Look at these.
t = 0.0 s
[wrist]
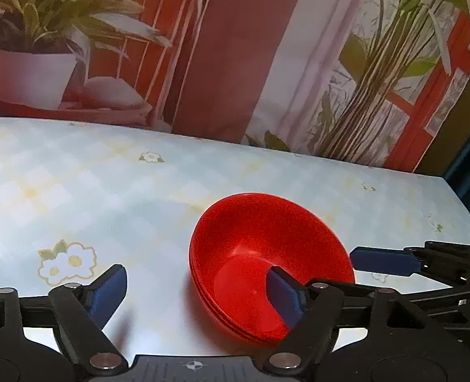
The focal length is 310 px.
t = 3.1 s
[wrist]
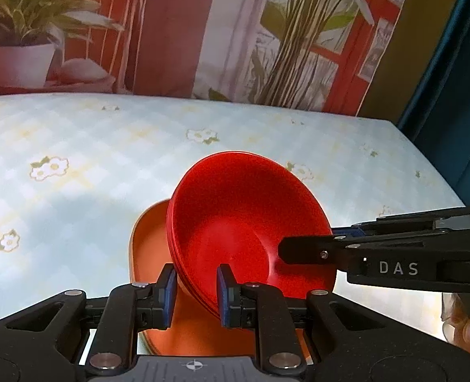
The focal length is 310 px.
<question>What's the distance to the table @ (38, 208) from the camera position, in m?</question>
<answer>0.239m from the camera.</answer>
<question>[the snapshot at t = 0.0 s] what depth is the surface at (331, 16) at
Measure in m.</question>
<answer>Its depth is about 0.335m.</answer>
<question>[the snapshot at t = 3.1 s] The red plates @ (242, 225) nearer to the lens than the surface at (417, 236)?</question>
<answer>No</answer>
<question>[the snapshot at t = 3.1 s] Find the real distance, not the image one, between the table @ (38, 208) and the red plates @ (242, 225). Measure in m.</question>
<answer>It's about 0.190m.</answer>
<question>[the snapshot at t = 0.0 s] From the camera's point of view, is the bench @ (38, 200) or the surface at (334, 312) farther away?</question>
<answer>The bench @ (38, 200) is further away.</answer>
